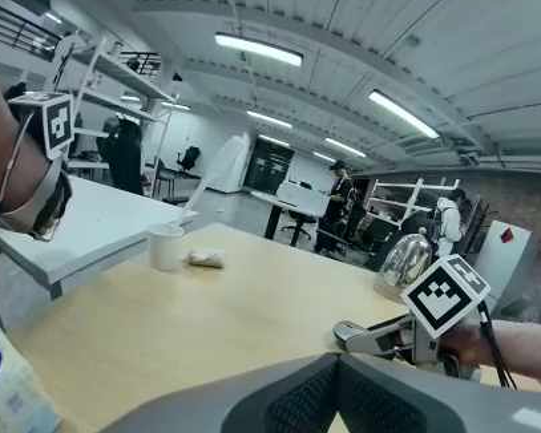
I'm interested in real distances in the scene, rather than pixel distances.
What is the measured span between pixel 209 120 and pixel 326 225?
516.2 cm

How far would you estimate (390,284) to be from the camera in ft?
1.597

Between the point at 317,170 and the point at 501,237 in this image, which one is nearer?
the point at 501,237

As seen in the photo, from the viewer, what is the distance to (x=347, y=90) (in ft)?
10.315

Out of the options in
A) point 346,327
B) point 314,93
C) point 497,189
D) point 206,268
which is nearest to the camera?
point 346,327

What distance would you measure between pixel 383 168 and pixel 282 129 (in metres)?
2.859

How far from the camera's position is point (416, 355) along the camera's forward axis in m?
0.142

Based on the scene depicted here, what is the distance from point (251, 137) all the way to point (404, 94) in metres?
4.320

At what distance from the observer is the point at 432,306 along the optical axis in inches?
5.72

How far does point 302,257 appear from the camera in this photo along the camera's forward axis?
2.199 feet

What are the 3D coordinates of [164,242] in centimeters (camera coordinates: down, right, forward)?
(4.0, -19.3, 36.4)

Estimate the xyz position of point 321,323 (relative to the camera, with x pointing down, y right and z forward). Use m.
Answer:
(0.191, 0.083, 0.317)

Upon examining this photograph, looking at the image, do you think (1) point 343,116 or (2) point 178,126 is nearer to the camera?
(1) point 343,116

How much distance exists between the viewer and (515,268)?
1003 mm

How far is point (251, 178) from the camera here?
18.563 ft

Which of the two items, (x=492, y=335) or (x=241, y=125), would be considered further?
(x=241, y=125)

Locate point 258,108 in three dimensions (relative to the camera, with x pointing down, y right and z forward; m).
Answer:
(-2.836, -0.415, 5.284)

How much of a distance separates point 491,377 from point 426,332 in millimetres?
342

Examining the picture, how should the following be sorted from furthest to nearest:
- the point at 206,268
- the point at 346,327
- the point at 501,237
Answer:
the point at 501,237
the point at 206,268
the point at 346,327

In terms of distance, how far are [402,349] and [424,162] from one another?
16.453 feet

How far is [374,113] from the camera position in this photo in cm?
345.5

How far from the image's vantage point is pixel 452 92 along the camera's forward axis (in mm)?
1727

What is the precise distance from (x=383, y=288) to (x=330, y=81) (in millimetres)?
3675
